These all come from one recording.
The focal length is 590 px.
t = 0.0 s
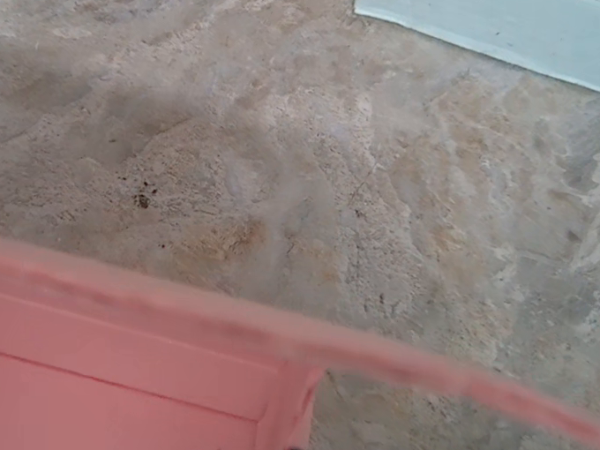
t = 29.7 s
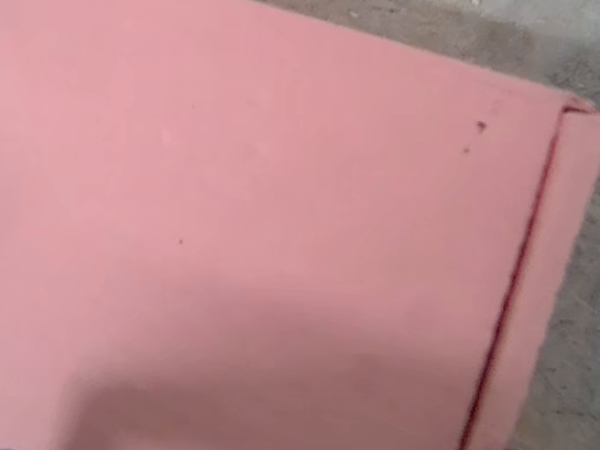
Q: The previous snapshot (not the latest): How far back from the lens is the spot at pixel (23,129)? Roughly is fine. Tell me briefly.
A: About 24 cm.
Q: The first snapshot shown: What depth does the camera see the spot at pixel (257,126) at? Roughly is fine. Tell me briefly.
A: 26 cm or so.
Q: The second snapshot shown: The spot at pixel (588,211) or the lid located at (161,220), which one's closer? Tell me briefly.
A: The lid located at (161,220) sits closer.
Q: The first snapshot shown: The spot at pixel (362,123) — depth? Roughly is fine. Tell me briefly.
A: Roughly 27 cm.
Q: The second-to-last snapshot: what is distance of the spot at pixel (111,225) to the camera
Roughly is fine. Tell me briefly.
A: Its depth is about 23 cm.
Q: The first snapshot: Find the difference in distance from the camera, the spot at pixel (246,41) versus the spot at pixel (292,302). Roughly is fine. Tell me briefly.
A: Approximately 4 cm.
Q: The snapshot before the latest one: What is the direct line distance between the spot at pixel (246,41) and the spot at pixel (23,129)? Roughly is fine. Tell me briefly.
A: Just about 11 cm.
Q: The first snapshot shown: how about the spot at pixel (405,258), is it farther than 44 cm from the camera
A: No
